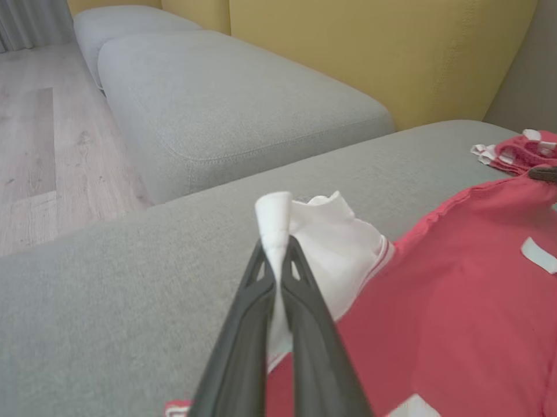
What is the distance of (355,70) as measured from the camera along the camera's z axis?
0.81 m

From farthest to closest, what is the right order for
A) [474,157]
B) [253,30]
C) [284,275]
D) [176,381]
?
1. [253,30]
2. [474,157]
3. [176,381]
4. [284,275]

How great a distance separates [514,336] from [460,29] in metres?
0.63

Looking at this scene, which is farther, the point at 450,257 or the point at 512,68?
the point at 512,68

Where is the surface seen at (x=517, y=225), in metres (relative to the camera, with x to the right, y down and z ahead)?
(0.257, 0.018, 0.298)

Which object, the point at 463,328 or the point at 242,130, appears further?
the point at 242,130

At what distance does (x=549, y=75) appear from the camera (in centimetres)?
67.9

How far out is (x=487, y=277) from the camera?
9.61 inches

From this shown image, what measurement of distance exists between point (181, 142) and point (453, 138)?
19.00 inches

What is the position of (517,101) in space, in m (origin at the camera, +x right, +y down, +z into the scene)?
(0.644, -0.291, 0.752)

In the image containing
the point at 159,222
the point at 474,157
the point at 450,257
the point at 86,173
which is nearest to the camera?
the point at 450,257

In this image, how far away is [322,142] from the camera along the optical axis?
58.7 cm

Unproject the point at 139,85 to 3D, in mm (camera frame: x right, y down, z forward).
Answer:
(-356, -316, 727)

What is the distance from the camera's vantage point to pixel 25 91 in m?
1.65

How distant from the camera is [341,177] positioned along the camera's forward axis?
14.71 inches

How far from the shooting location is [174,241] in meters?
0.28

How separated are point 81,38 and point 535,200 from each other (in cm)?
206.3

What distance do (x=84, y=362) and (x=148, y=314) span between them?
0.164ft

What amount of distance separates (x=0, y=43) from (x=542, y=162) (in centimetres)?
375.3

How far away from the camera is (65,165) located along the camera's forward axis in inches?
41.43

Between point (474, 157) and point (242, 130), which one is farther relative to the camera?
point (242, 130)

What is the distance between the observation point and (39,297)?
0.739ft

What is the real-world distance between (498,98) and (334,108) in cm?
52.3
